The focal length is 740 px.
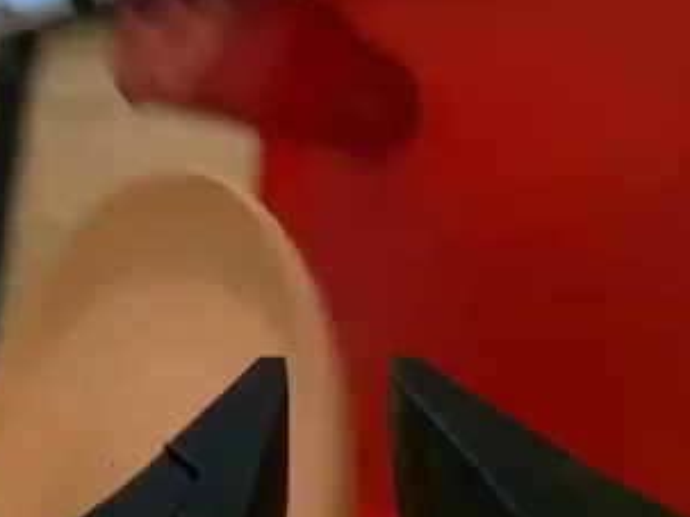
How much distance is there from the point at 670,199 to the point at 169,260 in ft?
0.728

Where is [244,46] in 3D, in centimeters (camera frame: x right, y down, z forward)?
(-4.6, -9.5, 33.0)

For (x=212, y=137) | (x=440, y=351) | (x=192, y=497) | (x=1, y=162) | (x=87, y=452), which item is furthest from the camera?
(x=1, y=162)

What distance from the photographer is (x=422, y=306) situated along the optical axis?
414 millimetres

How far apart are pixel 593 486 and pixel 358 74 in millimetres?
335

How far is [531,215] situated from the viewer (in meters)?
0.382

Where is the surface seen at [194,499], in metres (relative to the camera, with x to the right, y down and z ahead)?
(-0.013, 0.021, 0.063)

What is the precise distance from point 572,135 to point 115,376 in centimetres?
24.7

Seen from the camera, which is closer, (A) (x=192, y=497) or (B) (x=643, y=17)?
(A) (x=192, y=497)

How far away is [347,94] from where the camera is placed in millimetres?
383

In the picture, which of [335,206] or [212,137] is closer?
[335,206]

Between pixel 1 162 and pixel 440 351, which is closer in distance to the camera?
pixel 440 351

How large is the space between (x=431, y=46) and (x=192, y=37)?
16.0 centimetres

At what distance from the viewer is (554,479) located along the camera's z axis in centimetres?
7.1

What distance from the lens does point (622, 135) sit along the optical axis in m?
0.361

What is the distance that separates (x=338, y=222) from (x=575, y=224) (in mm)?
147

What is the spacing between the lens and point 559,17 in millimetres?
389

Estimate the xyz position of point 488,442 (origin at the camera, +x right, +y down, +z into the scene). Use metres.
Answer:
(0.015, 0.019, 0.079)

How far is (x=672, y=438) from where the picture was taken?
0.328 meters

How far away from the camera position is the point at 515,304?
1.249 ft

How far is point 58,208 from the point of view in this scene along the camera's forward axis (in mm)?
667

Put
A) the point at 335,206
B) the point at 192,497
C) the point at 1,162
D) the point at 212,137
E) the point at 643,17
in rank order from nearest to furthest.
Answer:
the point at 192,497 → the point at 643,17 → the point at 335,206 → the point at 212,137 → the point at 1,162

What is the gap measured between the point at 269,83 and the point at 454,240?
0.134 metres
